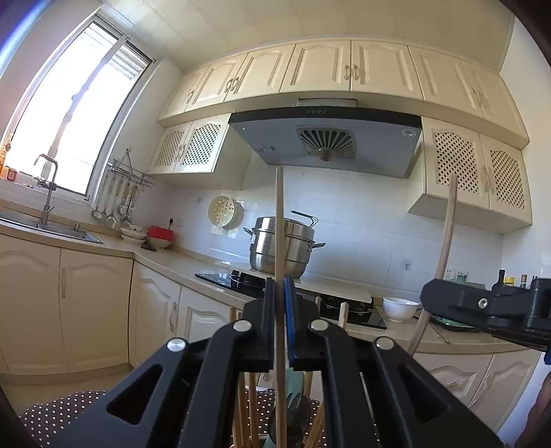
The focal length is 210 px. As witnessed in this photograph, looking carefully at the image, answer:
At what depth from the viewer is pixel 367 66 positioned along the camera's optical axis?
780mm

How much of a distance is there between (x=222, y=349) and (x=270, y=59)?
4.874 ft

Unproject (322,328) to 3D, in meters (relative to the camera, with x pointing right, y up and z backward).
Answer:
(0.017, -0.038, -0.074)

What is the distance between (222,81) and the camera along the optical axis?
114.6cm

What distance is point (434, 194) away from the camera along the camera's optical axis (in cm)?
69.8

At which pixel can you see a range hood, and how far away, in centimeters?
(327,141), 95.6 centimeters

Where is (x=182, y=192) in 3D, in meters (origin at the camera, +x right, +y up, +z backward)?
(-0.791, 0.318, -1.633)

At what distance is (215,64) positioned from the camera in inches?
49.24

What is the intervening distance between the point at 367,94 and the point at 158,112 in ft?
5.109

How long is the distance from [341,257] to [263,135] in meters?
0.765

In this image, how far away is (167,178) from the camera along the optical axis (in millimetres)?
1438

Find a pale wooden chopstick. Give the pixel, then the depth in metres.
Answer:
(280, 220), 0.150 metres

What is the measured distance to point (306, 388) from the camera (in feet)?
0.413

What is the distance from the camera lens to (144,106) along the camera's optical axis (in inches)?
47.69

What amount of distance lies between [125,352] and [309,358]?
1.340m

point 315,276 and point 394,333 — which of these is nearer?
point 394,333

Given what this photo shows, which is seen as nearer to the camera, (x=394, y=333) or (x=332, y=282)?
(x=394, y=333)

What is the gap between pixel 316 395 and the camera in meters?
0.498

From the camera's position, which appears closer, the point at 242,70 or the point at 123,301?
the point at 123,301

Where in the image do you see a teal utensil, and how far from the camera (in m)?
(295,396), 0.117 m
